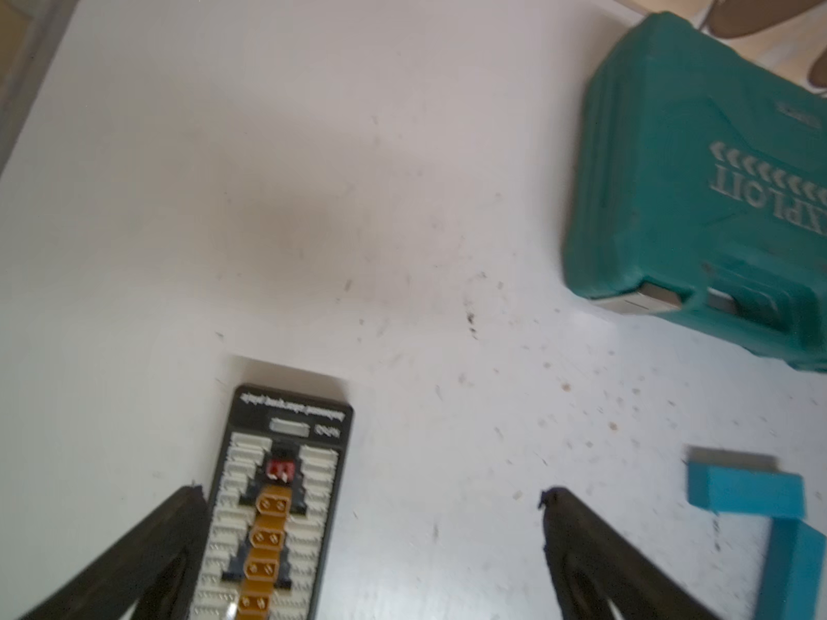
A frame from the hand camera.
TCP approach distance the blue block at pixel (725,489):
104 millimeters.
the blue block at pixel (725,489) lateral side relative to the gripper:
Right.
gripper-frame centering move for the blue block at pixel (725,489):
252 millimeters right, 133 millimeters down.
